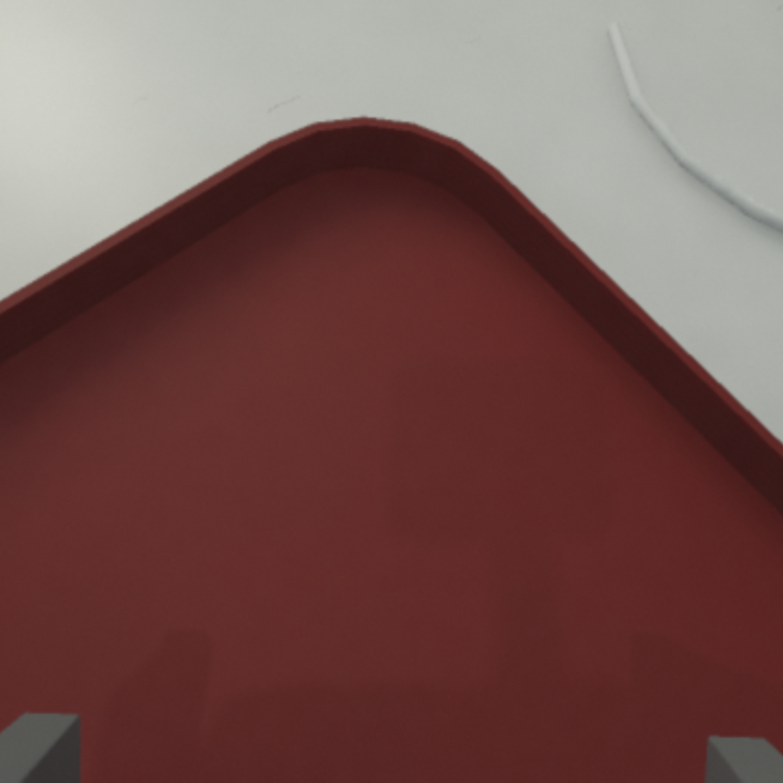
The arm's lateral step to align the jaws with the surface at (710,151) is ten centimetres to the right.
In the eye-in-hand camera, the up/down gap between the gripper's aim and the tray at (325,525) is two centimetres up.
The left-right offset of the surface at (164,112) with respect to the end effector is seven centimetres to the left.
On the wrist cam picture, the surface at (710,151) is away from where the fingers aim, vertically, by thirteen centimetres up.
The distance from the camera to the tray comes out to sixteen centimetres.
